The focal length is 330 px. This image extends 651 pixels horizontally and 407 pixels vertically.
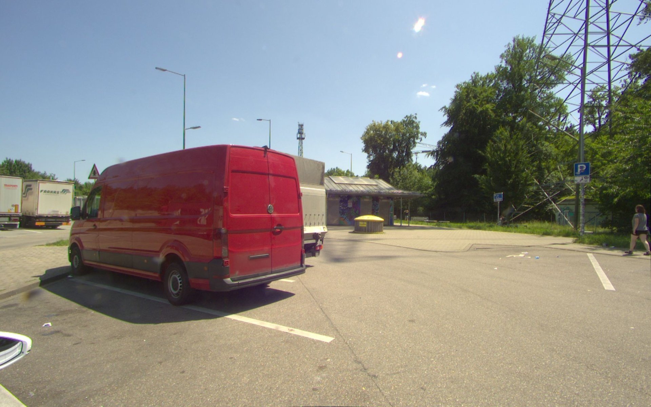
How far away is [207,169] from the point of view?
516cm

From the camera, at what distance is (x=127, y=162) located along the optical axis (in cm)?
688

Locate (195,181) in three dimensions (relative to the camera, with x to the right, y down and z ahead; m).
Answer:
(-2.09, -0.43, 5.32)

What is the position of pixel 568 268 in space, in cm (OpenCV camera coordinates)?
(657, 153, 903)

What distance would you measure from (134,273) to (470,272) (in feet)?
25.0

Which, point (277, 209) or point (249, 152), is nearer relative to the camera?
point (249, 152)

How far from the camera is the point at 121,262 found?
21.7ft

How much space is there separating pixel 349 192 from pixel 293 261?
22.0 m

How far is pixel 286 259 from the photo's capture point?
577 cm

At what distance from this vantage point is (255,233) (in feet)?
17.2

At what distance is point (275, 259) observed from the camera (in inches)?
218

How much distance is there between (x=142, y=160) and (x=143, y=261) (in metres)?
1.91

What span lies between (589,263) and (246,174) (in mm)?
10454

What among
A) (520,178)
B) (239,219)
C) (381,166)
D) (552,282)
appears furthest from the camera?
(381,166)

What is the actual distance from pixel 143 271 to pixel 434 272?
21.4ft

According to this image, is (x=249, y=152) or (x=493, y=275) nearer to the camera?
(x=249, y=152)

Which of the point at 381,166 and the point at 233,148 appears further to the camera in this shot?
the point at 381,166

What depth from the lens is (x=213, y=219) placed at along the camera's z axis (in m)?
4.93

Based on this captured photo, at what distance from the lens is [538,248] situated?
14.1 metres

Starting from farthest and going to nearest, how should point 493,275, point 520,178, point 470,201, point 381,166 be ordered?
point 381,166 → point 470,201 → point 520,178 → point 493,275

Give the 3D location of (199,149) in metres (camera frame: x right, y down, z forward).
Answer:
(-2.03, -0.93, 5.36)

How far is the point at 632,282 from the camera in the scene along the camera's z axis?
23.6 feet

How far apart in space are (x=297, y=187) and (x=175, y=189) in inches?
82.4
